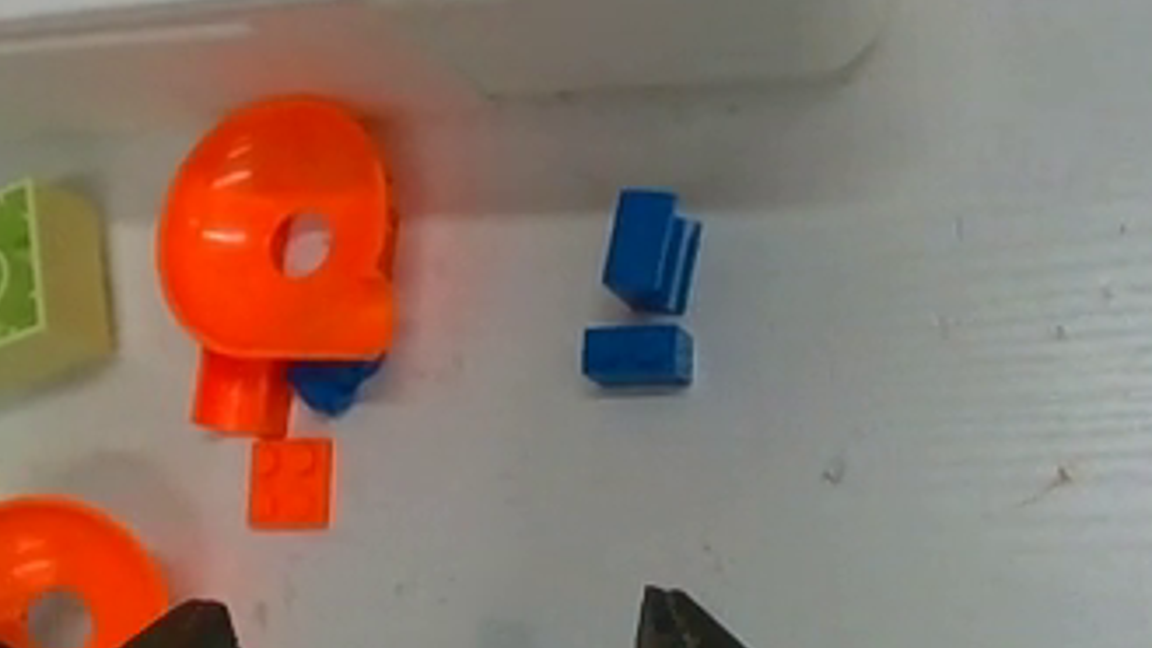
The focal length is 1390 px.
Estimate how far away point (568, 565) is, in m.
0.23
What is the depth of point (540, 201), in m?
0.24
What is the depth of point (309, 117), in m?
0.24
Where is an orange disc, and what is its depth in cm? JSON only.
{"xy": [22, 551], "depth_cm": 26.5}
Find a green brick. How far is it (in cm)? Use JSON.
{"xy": [12, 295], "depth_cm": 26.4}
